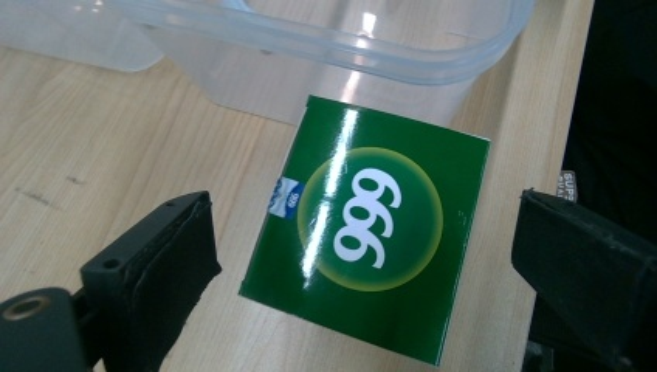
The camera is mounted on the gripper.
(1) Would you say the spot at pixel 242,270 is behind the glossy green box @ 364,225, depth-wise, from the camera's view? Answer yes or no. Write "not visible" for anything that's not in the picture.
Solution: Yes.
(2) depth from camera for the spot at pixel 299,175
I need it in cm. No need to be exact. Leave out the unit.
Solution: 13
